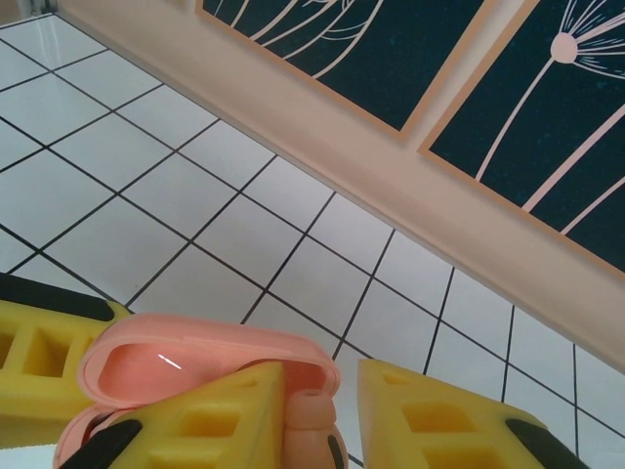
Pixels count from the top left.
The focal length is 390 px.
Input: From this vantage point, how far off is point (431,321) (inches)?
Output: Close to 18.7 in.
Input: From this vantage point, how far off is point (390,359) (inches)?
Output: Close to 16.8 in.
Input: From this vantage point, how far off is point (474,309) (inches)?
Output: Close to 20.2 in.
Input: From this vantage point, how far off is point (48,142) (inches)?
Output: Close to 17.3 in.
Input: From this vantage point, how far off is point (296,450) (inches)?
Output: Close to 3.1 in.
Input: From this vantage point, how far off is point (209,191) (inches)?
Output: Close to 18.8 in.
